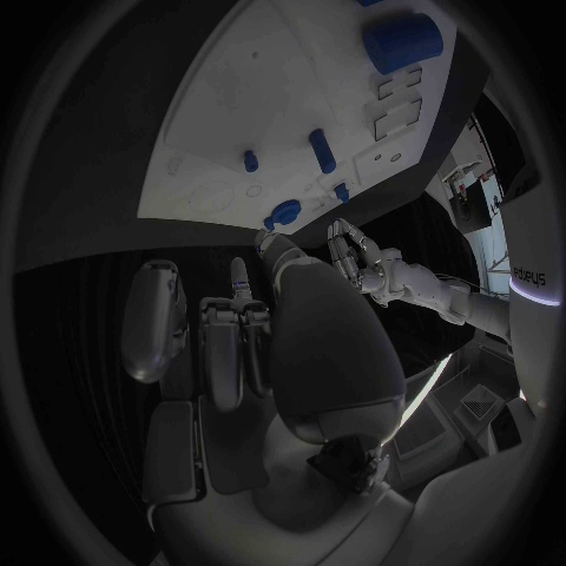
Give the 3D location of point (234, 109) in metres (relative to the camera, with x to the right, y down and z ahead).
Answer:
(-0.032, -0.101, 0.087)

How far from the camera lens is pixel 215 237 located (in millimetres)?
310

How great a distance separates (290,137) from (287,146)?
11mm

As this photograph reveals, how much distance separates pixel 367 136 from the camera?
0.16 meters

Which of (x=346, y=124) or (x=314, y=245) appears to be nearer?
(x=346, y=124)

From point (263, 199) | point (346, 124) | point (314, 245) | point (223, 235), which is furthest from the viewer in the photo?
point (314, 245)

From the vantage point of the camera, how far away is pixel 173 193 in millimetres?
152

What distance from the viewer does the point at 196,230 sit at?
0.826ft

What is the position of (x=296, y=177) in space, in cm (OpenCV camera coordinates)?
(2.7, -12.5, 21.8)

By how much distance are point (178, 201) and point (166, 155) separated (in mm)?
66

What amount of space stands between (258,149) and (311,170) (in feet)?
0.36

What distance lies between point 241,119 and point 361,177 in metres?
0.26

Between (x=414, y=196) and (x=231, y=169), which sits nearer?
(x=231, y=169)

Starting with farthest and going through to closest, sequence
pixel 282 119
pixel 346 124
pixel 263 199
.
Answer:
pixel 263 199
pixel 346 124
pixel 282 119

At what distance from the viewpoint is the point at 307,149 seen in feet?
0.50

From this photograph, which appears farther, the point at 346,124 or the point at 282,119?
the point at 346,124

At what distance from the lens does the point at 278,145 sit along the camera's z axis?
13.6 centimetres

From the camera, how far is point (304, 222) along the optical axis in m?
0.41

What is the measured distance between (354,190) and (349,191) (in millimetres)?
14

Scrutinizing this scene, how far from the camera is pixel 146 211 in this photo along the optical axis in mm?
151

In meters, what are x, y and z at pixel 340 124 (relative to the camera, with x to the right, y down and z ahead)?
(0.071, -0.145, 0.140)

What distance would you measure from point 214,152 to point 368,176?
29.1cm

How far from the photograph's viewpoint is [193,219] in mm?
220
